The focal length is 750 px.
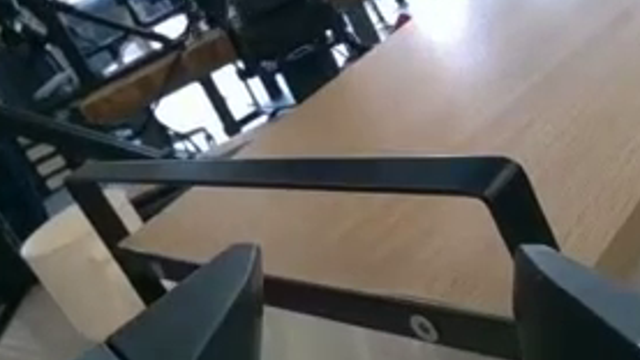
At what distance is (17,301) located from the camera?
0.748 metres

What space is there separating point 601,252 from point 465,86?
0.120m

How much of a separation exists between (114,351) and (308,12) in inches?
25.92

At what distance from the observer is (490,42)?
28.9cm

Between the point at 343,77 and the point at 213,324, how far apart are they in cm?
26.9

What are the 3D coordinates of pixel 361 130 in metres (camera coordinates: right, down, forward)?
(0.015, -0.018, 0.273)

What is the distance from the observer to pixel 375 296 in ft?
0.581

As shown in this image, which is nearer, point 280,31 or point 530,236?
point 530,236

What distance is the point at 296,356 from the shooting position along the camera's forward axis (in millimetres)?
443

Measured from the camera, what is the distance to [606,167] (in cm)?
17.9

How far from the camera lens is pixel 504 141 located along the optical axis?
21.3 cm

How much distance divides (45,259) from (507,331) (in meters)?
0.510

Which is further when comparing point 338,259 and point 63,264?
point 63,264

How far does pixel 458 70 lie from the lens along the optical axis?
0.281m

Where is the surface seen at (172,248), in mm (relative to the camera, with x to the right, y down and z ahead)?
(-50, 23, 259)

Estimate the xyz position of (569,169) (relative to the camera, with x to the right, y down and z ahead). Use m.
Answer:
(0.062, -0.003, 0.185)

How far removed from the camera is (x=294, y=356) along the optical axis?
1.459 ft

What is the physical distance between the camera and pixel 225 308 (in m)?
0.082

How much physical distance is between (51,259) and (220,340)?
55.2 centimetres

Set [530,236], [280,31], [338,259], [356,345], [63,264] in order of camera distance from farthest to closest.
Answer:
[280,31] → [63,264] → [356,345] → [338,259] → [530,236]

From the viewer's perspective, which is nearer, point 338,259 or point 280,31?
point 338,259

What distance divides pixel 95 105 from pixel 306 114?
4.786 feet

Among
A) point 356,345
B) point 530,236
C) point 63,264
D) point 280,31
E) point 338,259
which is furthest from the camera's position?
point 280,31
